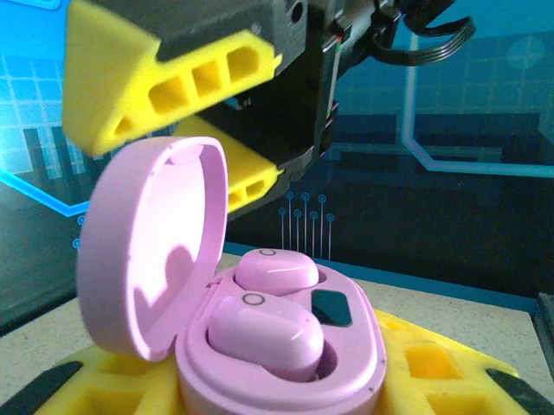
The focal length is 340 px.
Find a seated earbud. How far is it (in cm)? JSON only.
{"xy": [266, 330], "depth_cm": 5.4}
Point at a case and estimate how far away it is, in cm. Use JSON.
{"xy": [151, 290], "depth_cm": 6.7}
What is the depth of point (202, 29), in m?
0.083
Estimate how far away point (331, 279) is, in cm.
8.2
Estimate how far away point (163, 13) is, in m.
0.083
